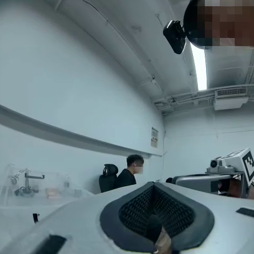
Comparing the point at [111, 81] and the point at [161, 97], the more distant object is the point at [161, 97].
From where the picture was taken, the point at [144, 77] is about 2.0m away.
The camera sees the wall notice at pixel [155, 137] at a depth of 2.4m.
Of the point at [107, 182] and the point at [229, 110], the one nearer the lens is the point at [107, 182].
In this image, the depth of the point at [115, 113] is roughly 1.6m.
